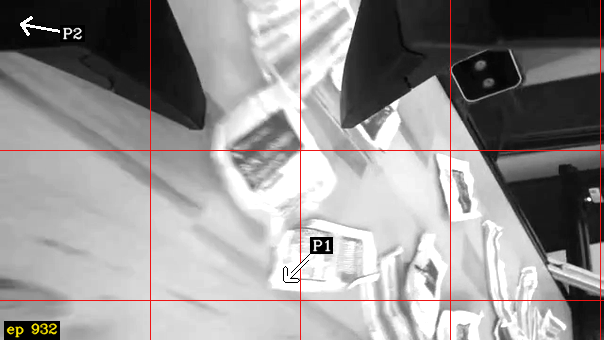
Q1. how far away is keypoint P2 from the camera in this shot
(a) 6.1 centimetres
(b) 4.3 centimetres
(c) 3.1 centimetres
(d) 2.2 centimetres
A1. b

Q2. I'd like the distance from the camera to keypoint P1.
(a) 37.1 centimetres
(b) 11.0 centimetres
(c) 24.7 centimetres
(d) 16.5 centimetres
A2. b

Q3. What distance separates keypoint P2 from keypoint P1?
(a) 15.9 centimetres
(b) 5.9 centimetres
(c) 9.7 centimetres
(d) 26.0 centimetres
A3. c

